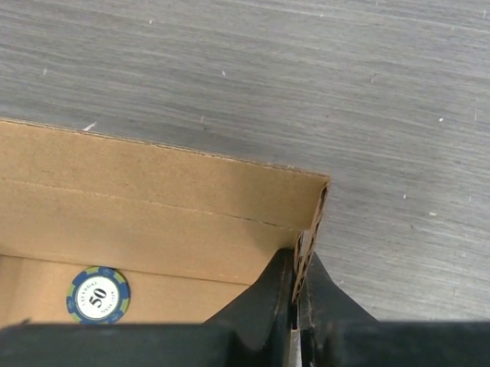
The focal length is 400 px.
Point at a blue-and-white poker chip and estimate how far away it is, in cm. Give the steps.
Pixel: (97, 294)
Endpoints: (67, 295), (130, 295)
Span in pixels = 130 - 67 = 63 px
Real span ≈ 4.2 cm
Distance from the camera = focal length · real span / span in pixels = 400 · 4.2 / 63 = 26.7 cm
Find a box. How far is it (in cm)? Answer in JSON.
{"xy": [45, 201], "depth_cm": 12.8}
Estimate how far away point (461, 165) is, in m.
0.27
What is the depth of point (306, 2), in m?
0.28
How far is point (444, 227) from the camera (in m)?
0.27
